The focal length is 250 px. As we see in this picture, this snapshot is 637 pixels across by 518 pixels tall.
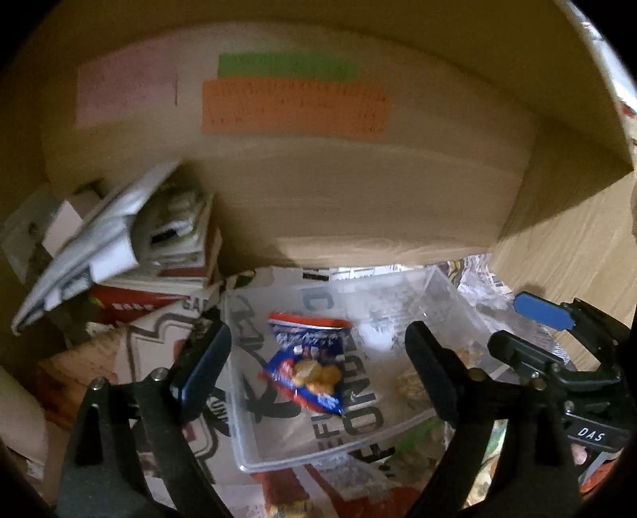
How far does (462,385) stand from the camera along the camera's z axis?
0.212 feet

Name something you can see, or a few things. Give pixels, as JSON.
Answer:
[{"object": "clear plastic bin", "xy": [241, 445]}]

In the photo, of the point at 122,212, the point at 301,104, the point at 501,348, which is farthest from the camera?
the point at 301,104

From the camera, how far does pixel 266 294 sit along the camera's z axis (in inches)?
9.11

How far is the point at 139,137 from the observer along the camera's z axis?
191 millimetres

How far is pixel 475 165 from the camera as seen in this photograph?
297mm

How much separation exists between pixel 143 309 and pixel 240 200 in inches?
6.49

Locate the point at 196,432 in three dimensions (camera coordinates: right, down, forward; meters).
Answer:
(-0.113, 0.161, 0.162)

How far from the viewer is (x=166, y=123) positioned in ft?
0.63

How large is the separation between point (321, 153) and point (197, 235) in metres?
0.16

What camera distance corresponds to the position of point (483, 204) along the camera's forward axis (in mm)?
346

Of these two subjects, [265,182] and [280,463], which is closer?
[280,463]

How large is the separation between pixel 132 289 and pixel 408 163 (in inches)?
13.83

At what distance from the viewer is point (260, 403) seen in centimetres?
20.1

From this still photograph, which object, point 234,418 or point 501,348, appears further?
point 234,418

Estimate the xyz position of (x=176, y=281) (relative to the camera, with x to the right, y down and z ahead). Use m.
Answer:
(-0.131, 0.022, 0.199)

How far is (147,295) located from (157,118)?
185 mm

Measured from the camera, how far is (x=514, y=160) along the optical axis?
297 mm
